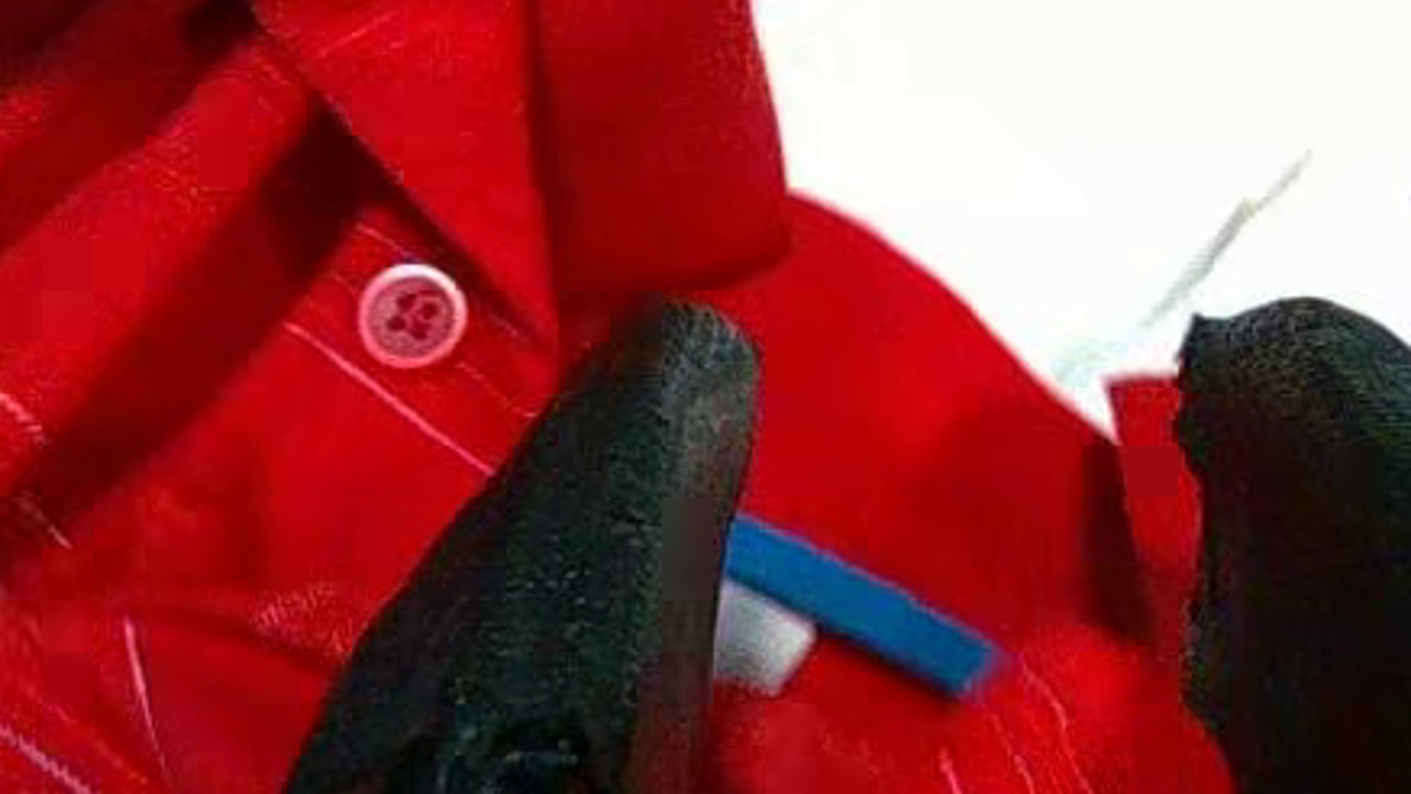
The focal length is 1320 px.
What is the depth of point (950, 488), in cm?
17.1
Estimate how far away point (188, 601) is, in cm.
12.1
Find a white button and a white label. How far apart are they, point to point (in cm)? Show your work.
White button: pixel (411, 311), depth ≈ 14.5 cm
White label: pixel (763, 640), depth ≈ 13.5 cm
Offset in the image plane ≈ 5.2 cm
Depth offset = 14.5 − 13.5 = 1.0 cm
Straight-line distance = √(offset in the image plane² + depth offset²) = √(5.2² + 1.0²) = 5.3 cm
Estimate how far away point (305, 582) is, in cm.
12.7
